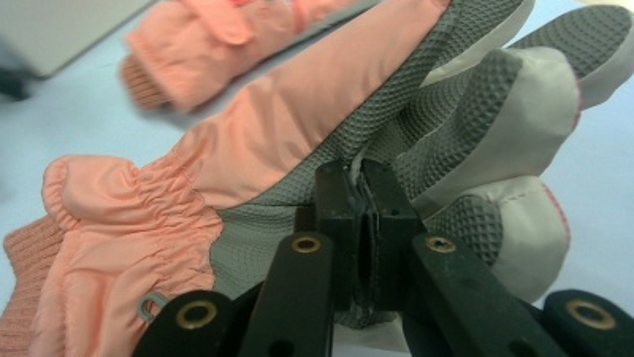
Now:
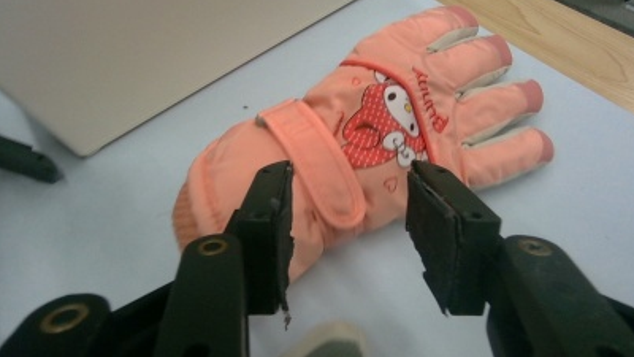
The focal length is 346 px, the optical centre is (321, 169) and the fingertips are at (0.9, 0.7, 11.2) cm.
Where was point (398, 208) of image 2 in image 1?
[279, 34]
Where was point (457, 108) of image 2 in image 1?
out of view
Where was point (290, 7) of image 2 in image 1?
out of view
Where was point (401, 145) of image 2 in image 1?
out of view
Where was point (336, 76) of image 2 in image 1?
out of view
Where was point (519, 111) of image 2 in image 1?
out of view
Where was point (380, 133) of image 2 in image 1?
out of view
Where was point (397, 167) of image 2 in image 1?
[265, 1]
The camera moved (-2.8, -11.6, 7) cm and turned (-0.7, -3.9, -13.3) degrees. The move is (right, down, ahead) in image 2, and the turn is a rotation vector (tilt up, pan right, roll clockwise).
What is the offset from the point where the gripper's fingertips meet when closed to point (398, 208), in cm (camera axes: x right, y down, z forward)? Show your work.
In image 1: (279, 34)
Lens distortion: small
With the camera's turn undone = (279, 34) rotated by (0.7, 3.9, 13.3) degrees = (335, 26)
Shift in y = 26 - 208 = -182 px
Pixels from centre = 26 - 169 = -143 px
Depth = (focal length · move down - pixels from centre · move ahead) / shift = (346 · (-11.6) - (-143) · 7) / (-182) = (-4013.6 - (-1001)) / (-182) = -3012.6 / (-182) = 16.6 cm
Right of the camera = (x - centre x) · depth / focal length = (398 - 321) · 16.6 / 346 = 3.7 cm
Down from the camera = (y - centre y) · depth / focal length = (208 - 169) · 16.6 / 346 = 1.9 cm
From the fingertips = (right, down, depth) - fingertips = (3.7, 1.9, 16.6) - (0.9, 0.7, 11.2) = (2.8, 1.2, 5.4) cm
Would the fingertips close on that exact spot? no
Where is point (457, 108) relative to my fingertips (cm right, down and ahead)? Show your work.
In image 1: out of view, so can't triangulate
Depth by eye ≈ 18.0 cm
Right of the camera = (x - centre x) · depth / focal length = (457 - 321) · 18.0 / 346 = 7.1 cm
Down from the camera = (y - centre y) · depth / focal length = (108 - 169) · 18.0 / 346 = -3.2 cm
From the fingertips = (right, down, depth) - fingertips = (7.1, -3.2, 18.0) - (0.9, 0.7, 11.2) = (6.2, -3.9, 6.8) cm
Would the fingertips close on that exact spot? no
